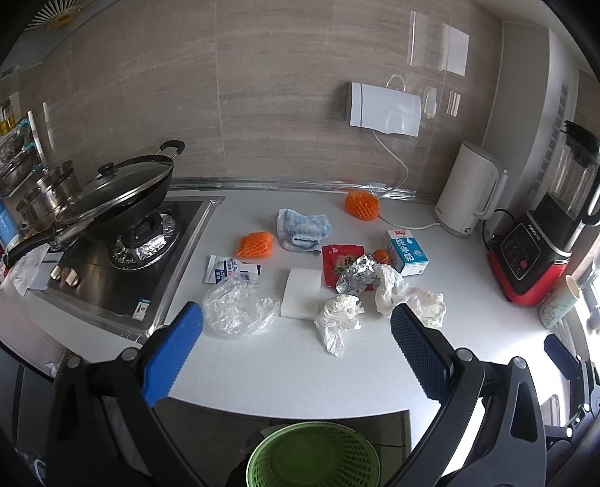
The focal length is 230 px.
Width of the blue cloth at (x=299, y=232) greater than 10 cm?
No.

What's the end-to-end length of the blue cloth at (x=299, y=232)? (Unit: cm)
11.6 cm.

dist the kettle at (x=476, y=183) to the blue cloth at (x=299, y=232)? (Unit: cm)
47.7 cm.

